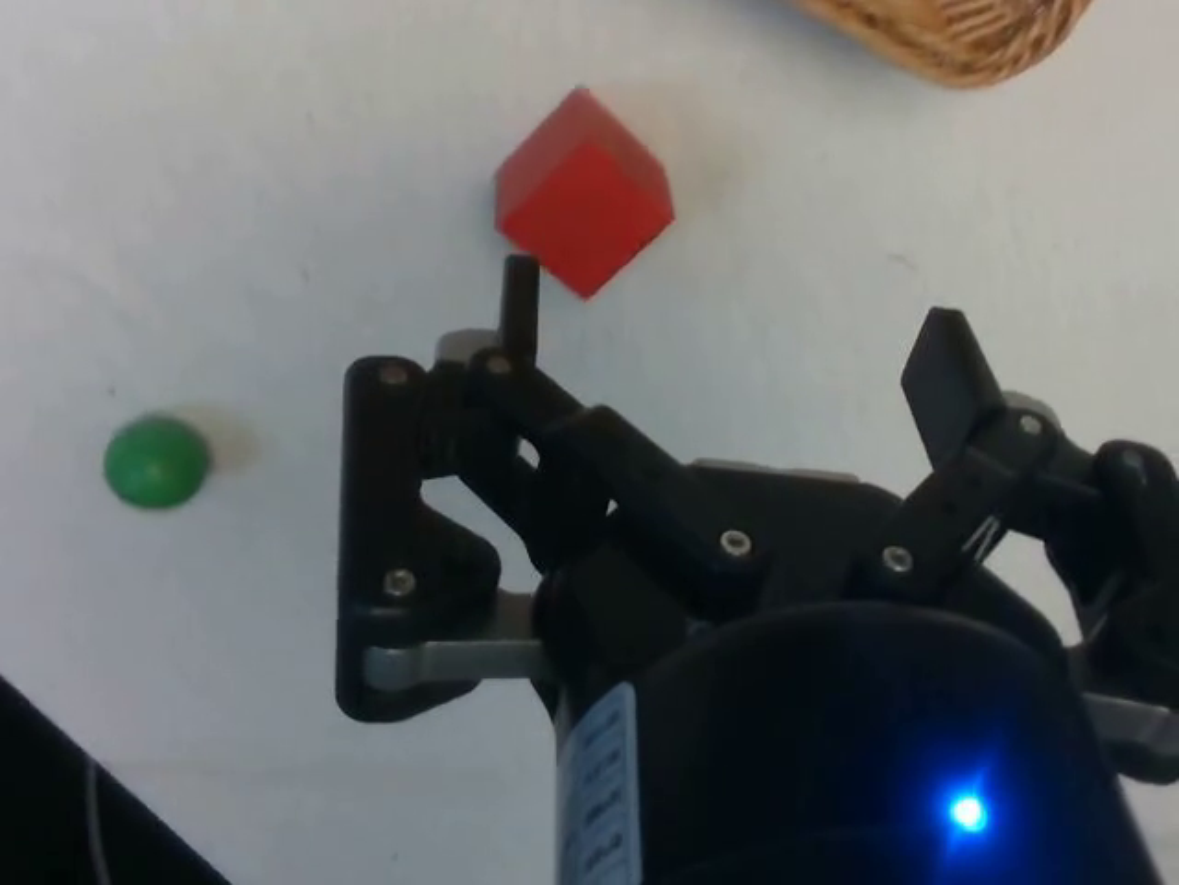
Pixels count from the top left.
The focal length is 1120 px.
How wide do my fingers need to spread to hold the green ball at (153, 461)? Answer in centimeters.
Around 4.4 centimeters, I'd say.
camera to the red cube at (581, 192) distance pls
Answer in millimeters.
It's roughly 409 millimeters from the lens.
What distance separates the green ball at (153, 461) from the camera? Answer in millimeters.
I'd say 500 millimeters.
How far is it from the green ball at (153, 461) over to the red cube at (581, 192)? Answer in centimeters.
Looks like 23.3 centimeters.
